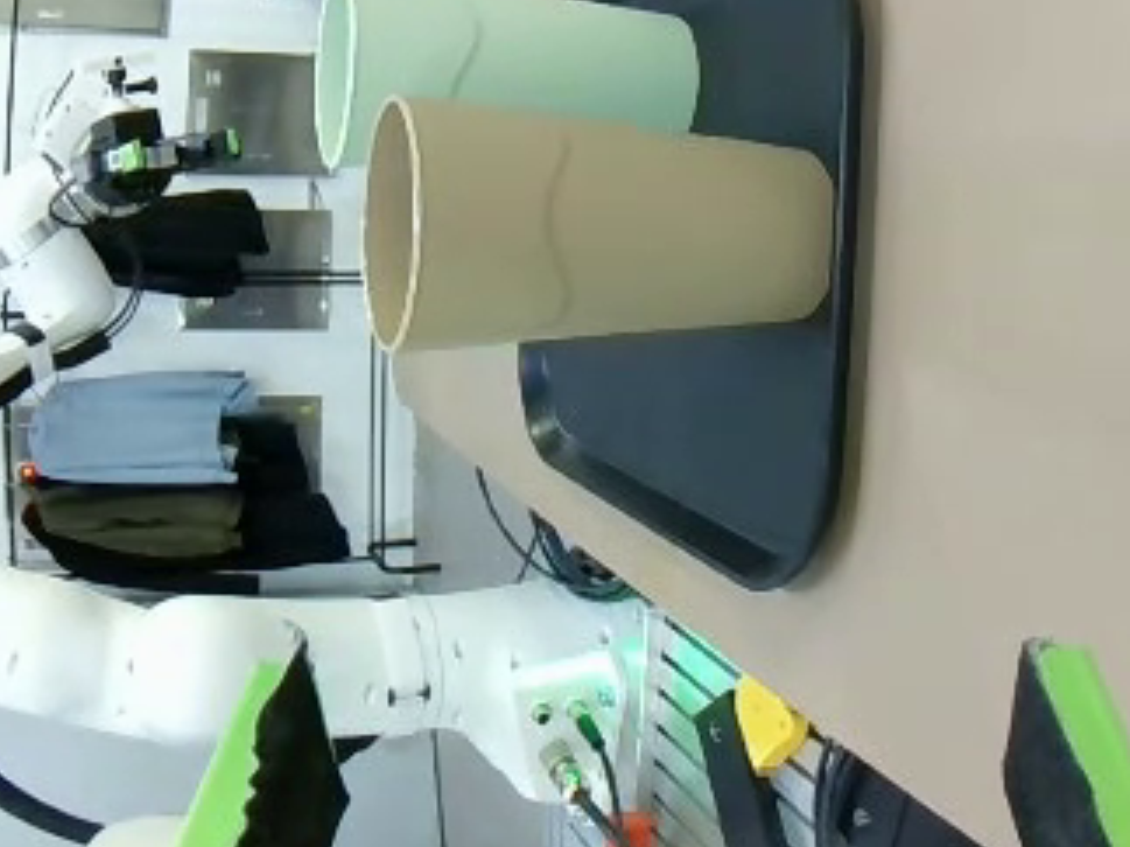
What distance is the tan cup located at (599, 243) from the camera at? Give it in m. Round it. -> 0.41 meters
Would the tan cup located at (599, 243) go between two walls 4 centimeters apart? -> No
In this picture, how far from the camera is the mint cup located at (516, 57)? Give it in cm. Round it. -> 51 centimeters
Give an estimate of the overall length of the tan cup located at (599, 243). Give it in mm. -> 168 millimeters
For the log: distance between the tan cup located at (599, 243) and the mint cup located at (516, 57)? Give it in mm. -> 139 millimeters
